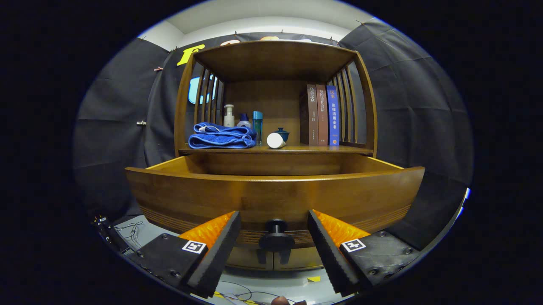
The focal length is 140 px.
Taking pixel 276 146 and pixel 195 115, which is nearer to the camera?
pixel 276 146

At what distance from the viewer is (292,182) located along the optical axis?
0.143 metres

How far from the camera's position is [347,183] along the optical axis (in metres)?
0.145

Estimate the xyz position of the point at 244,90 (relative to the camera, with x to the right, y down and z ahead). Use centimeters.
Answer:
(-15.1, -39.1, 61.6)

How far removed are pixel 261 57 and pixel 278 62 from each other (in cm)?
7.9

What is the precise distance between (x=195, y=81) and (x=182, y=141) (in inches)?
39.23

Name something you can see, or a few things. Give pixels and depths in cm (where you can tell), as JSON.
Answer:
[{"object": "teal bottle", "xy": [257, 123], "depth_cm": 51.4}, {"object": "folded blue towel", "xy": [221, 136], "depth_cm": 33.8}, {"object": "small dark blue lidded cup", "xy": [282, 134]}, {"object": "drawer", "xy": [275, 199], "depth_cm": 14.7}, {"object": "pale pump bottle", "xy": [229, 115], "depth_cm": 51.7}, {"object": "wooden cabinet", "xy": [275, 59], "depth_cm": 38.4}]

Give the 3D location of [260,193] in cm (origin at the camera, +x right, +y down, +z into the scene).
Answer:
(-1.6, 4.4, 14.5)

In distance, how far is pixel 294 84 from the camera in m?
0.606

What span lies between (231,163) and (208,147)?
0.096 meters

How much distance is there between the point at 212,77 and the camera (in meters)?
0.460

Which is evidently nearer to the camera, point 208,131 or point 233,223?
point 233,223

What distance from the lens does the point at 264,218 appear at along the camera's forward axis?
15.2 cm

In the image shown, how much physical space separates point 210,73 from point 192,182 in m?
0.546

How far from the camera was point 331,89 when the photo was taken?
1.463 ft

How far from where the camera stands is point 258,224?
153 mm

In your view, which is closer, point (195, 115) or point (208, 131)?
point (208, 131)

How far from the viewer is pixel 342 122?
48.1 cm
